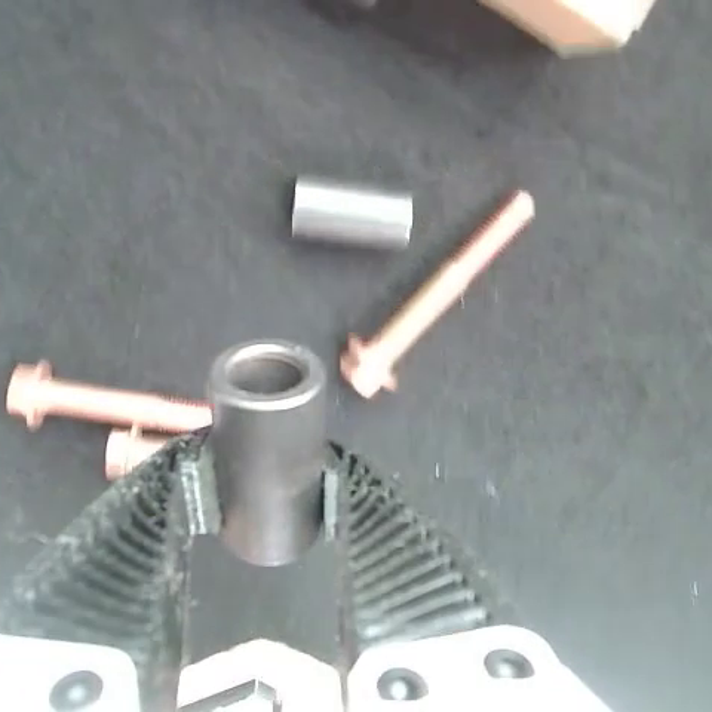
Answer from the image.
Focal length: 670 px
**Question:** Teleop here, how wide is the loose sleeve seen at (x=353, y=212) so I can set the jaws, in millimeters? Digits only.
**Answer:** 17

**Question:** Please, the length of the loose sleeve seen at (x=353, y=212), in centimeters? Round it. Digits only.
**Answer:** 4

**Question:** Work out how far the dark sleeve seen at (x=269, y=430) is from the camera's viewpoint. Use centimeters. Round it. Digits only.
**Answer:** 11

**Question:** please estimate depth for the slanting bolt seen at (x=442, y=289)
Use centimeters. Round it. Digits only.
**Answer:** 21

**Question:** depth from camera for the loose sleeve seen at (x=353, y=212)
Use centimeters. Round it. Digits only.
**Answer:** 20

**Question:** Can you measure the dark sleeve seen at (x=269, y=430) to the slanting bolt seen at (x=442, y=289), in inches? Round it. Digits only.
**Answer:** 5

